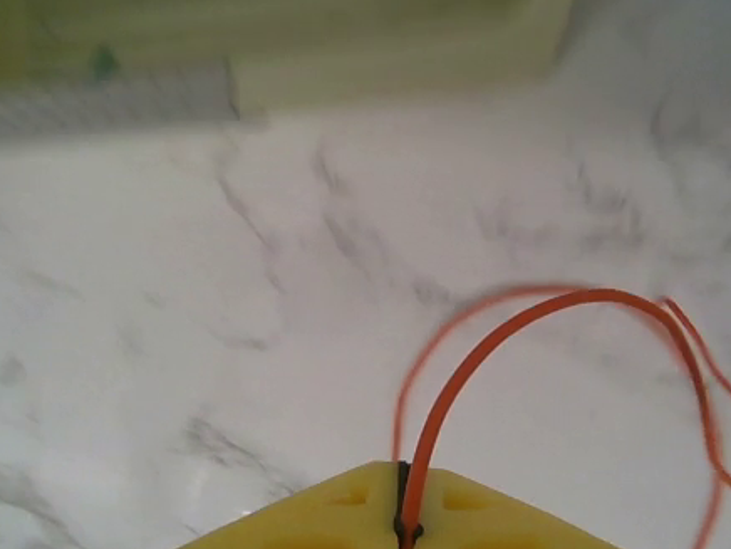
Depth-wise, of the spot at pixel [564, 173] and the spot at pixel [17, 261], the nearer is the spot at pixel [564, 173].
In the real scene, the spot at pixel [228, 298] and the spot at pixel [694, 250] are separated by 14.7 cm, point to point.
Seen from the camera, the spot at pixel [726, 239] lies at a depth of 17.5 cm.
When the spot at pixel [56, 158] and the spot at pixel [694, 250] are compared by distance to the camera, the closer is the spot at pixel [694, 250].
